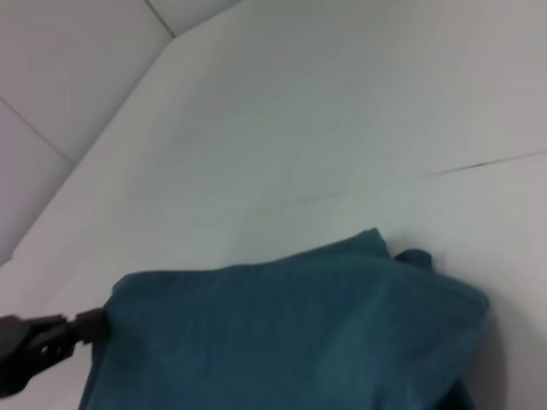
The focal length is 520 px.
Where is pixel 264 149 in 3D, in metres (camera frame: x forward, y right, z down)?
(0.540, -0.014, -0.060)

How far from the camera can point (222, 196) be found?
52.3 cm

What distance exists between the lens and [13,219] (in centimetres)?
83.7

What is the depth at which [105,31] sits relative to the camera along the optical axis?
3.292 ft

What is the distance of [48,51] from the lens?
0.91 m

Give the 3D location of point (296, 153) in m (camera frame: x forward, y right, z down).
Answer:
(0.496, 0.017, -0.052)

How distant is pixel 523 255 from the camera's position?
27.9 cm

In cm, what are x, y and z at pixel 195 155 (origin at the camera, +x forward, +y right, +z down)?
(64.0, -10.3, -6.5)

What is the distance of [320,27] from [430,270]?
0.47 metres

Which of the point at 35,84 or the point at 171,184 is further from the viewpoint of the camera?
the point at 35,84

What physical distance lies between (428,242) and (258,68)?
1.509ft

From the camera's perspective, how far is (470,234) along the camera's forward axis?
30.9cm

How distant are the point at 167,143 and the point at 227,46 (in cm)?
23.9

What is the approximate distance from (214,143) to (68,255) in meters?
0.23

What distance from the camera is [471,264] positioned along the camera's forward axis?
0.965ft

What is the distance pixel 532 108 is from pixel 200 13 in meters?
0.84

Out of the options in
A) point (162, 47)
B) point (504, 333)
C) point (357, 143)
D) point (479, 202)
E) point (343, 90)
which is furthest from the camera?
point (162, 47)

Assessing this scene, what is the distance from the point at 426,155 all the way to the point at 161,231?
29.6 centimetres

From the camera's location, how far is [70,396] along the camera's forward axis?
0.44 metres

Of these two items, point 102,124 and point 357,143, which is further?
point 102,124

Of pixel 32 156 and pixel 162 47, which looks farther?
pixel 162 47

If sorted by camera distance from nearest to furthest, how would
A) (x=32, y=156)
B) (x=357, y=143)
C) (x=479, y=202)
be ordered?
(x=479, y=202), (x=357, y=143), (x=32, y=156)

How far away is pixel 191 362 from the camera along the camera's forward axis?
35.6cm
